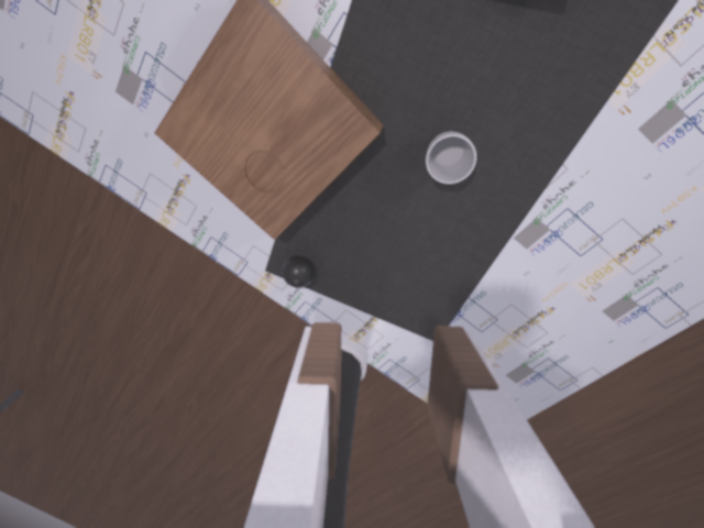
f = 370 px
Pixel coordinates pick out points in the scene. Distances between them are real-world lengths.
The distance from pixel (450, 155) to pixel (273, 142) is 0.191 meters.
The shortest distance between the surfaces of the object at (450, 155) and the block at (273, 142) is 0.051 meters.
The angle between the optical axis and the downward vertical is 30°.
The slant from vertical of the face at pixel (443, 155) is 90°.
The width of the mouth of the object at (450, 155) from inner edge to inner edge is 0.045 meters.
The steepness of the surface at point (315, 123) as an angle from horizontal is 0°.
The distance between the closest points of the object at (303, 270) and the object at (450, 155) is 0.192 meters.
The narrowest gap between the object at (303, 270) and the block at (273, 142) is 0.039 meters.
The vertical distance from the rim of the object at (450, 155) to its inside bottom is 0.043 meters.
